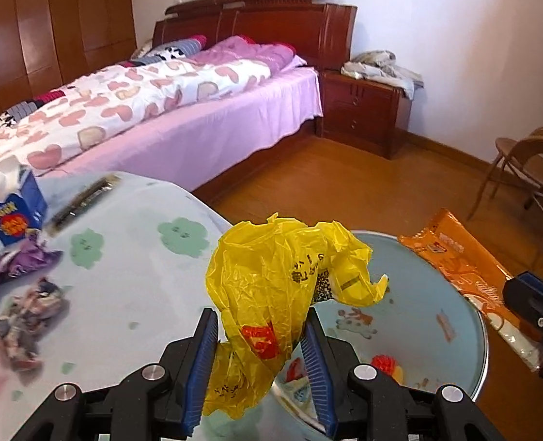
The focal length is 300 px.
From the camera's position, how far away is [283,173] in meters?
1.591

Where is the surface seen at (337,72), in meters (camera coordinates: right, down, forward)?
(0.425, -0.941, 1.705)

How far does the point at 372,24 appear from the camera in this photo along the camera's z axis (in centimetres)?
163.6

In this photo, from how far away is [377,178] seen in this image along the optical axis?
1.575 m

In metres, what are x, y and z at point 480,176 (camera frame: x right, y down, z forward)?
(1.407, -0.320, 1.647)

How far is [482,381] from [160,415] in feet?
0.774

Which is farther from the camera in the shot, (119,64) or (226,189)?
(119,64)

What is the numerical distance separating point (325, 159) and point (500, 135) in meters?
1.268

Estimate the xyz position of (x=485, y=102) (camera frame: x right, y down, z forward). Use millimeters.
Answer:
(1406, -800, 1481)

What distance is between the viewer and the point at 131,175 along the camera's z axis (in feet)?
1.284

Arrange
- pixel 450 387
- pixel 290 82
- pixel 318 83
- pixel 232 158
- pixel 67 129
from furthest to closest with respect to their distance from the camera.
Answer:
pixel 318 83 > pixel 290 82 > pixel 232 158 > pixel 67 129 > pixel 450 387

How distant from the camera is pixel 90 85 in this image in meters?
1.352

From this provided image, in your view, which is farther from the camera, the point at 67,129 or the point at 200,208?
the point at 67,129

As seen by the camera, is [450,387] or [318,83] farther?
[318,83]

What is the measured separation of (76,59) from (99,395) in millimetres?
3700

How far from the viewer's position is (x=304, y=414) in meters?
0.165

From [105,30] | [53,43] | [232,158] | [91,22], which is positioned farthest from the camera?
[105,30]

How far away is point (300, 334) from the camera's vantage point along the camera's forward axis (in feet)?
0.352

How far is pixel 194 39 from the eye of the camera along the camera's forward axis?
2.099 m

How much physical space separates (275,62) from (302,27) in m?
0.482

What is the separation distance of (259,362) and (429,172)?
1870 millimetres

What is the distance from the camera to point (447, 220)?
0.201m

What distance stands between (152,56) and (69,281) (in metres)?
2.205
